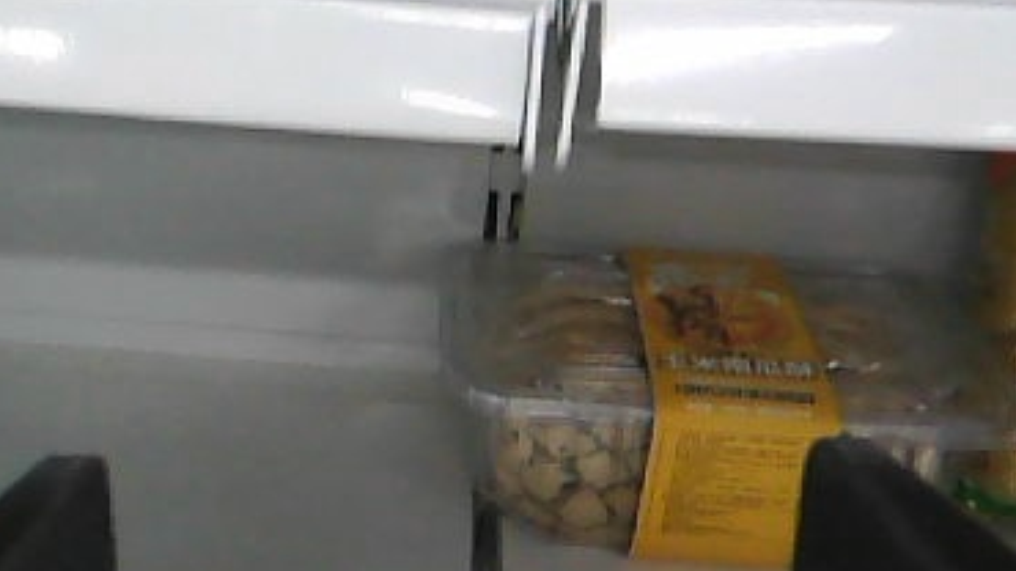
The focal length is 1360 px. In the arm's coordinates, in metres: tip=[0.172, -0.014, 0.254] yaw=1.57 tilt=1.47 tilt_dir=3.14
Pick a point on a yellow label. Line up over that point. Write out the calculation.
Yellow label: pixel (704, 407)
Going straight down, the gripper lands: below the picture
Gap right in the picture ≈ 0.119 m
Gap up in the picture ≈ 0.345 m
Picture right, in the arm's axes = (cos(yaw), sin(yaw)) = (cos(1.57), sin(1.57)) = (0.001, 1.000)
Picture up, in the arm's axes = (-sin(yaw), cos(yaw)) = (-1.000, 0.001)
Move = gap right × picture right + gap up × picture up = 0.119 × (0.001, 1.000) + 0.345 × (-1.000, 0.001) = (-0.345, 0.119) m
New position = tip + move = (0.172, -0.014) + (-0.345, 0.119) = (-0.173, 0.105) m
Length of the move = √((-0.345)² + 0.119²) = 0.365 m
Lined up already (within 0.02 m)? 0.365 ≥ 0.02, so no
